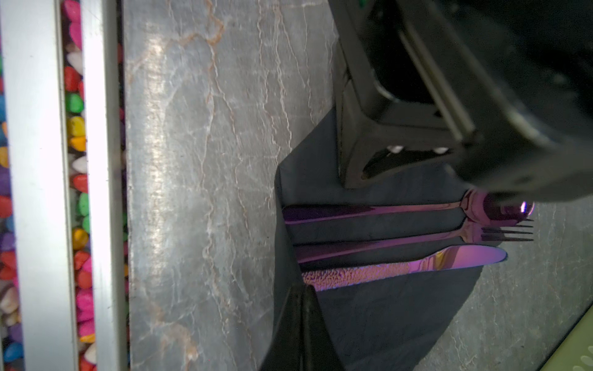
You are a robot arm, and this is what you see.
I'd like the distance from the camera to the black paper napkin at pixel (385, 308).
Its depth is about 0.162 metres.
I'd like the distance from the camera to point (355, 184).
Its depth is about 0.133 metres.
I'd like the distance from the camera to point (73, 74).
Its depth is about 0.104 metres.
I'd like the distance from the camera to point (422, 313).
Its depth is about 0.173 metres.
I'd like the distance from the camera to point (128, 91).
Its depth is about 0.107 metres.
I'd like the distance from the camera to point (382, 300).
Its depth is about 0.161 metres.
